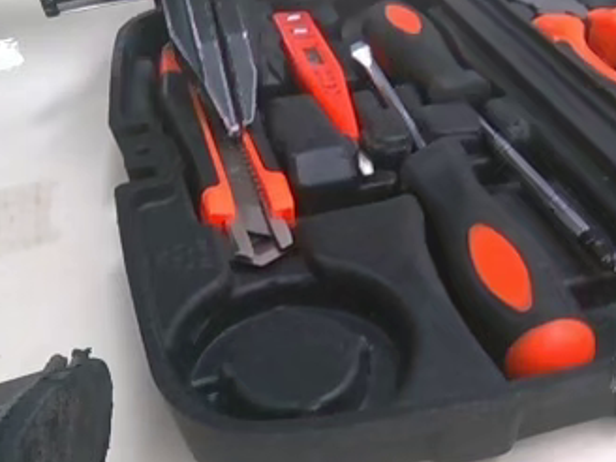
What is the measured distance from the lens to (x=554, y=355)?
165 millimetres

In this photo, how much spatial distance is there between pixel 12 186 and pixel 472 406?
206 millimetres

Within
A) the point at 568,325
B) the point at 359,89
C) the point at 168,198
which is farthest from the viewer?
the point at 359,89

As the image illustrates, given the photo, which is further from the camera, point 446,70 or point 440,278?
point 446,70

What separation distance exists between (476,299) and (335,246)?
0.043m

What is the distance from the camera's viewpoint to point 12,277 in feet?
0.791

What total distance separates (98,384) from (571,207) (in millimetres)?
158

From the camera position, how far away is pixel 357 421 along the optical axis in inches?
5.98

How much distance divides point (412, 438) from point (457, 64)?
17.3 centimetres

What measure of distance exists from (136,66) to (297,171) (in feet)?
0.334

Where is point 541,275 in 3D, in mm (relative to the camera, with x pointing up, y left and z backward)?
(-11, -58, -182)

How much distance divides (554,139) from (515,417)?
11.0cm

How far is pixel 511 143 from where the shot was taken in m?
0.240

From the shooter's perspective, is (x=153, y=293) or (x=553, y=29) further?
(x=553, y=29)

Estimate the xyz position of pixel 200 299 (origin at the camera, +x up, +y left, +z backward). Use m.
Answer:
(-0.018, 0.028, -0.189)

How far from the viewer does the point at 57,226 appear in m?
0.260

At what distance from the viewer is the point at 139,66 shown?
0.302 metres

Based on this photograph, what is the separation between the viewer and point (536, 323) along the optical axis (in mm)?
169

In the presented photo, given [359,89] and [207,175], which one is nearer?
[207,175]

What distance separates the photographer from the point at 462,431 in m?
0.155

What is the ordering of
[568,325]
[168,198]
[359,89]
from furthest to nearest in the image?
[359,89]
[168,198]
[568,325]

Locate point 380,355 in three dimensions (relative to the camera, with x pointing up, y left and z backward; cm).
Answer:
(-3.1, -1.8, -17.9)

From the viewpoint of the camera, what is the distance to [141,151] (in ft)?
0.805
